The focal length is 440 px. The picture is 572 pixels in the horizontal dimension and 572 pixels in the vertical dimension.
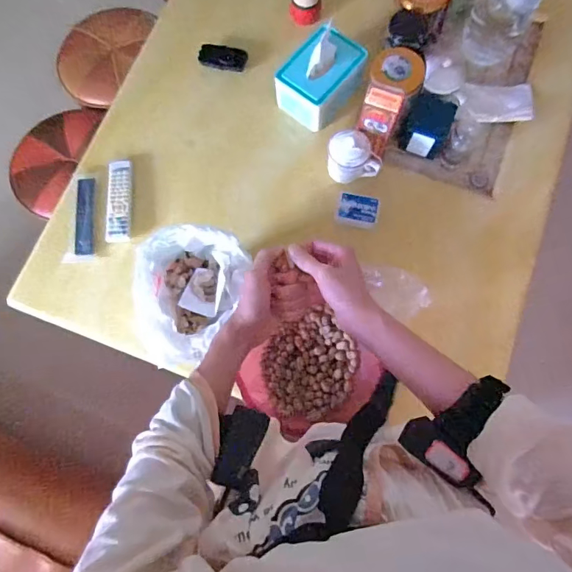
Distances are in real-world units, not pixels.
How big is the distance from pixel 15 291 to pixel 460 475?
0.894 m

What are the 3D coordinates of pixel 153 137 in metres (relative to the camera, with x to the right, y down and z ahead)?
(-0.296, -0.333, 0.973)

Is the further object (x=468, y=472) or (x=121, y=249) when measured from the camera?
(x=121, y=249)

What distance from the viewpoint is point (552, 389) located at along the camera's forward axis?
4.073ft

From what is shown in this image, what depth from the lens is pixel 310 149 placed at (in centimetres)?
97.4

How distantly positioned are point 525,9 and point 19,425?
4.820ft

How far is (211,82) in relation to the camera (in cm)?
100.7

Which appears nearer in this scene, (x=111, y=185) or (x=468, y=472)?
(x=468, y=472)

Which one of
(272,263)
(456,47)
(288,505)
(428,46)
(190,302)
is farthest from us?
(456,47)

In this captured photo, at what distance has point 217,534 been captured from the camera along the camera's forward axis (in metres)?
0.367

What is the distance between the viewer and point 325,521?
347 millimetres

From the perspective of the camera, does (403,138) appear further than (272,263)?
Yes

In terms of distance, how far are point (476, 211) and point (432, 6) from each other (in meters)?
0.423

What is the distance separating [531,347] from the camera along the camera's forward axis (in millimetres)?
1296

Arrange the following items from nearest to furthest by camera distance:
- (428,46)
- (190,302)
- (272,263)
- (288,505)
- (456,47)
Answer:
(288,505) < (272,263) < (190,302) < (428,46) < (456,47)

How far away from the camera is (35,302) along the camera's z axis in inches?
35.63

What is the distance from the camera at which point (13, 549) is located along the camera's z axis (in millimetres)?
932

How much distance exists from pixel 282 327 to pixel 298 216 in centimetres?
23.1

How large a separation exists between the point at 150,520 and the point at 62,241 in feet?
2.453

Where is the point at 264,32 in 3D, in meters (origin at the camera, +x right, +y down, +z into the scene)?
(-0.051, -0.599, 1.026)

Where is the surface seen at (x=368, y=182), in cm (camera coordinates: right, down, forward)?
(17.2, -21.7, 90.9)

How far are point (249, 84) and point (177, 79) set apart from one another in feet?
0.551

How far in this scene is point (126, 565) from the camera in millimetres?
292
